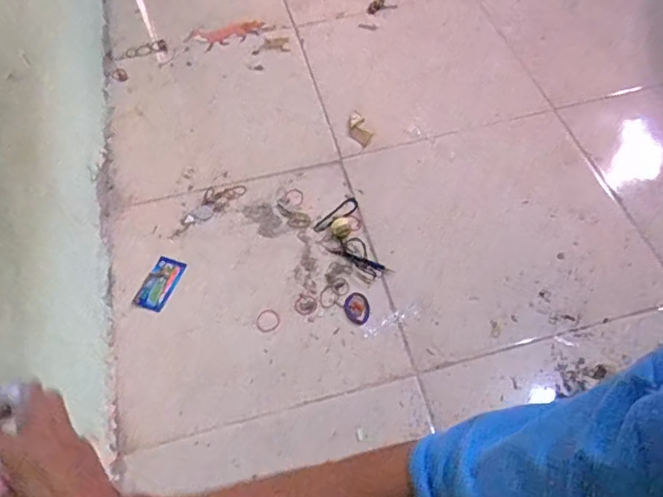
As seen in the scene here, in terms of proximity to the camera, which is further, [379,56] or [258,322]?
[379,56]

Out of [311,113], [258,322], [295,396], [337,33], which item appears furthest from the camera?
[337,33]

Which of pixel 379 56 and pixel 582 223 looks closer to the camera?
pixel 582 223

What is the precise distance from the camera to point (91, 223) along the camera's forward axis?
0.793 meters

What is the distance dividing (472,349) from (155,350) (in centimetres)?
43.8

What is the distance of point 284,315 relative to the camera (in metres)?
0.748

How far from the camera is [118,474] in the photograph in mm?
632

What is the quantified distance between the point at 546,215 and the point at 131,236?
66.4 centimetres

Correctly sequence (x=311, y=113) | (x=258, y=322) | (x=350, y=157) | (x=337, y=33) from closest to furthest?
(x=258, y=322)
(x=350, y=157)
(x=311, y=113)
(x=337, y=33)

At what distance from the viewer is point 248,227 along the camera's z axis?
0.837 m

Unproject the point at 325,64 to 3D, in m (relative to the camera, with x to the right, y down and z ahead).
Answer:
(-0.015, -0.451, 1.268)

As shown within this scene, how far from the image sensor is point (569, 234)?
0.790 m

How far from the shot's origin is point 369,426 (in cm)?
64.5

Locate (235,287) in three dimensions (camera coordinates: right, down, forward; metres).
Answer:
(-0.143, 0.059, 0.776)

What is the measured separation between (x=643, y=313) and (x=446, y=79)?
62.7 centimetres

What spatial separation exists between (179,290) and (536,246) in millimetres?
541

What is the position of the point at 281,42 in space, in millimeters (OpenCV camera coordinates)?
(-107, -439, 1108)

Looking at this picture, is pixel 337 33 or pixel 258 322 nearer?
pixel 258 322

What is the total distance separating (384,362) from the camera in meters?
0.692

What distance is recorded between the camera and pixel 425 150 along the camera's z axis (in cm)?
87.6

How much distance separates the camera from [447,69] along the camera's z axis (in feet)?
3.467

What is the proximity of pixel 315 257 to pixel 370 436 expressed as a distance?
10.90 inches

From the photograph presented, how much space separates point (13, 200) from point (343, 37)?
33.39 inches
